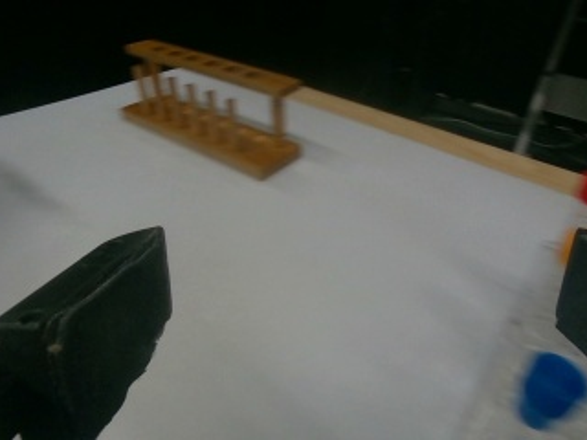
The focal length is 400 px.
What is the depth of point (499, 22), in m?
1.92
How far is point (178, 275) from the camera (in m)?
0.30
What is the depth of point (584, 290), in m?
0.08
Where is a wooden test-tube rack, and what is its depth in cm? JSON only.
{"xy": [169, 112], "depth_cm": 48.1}
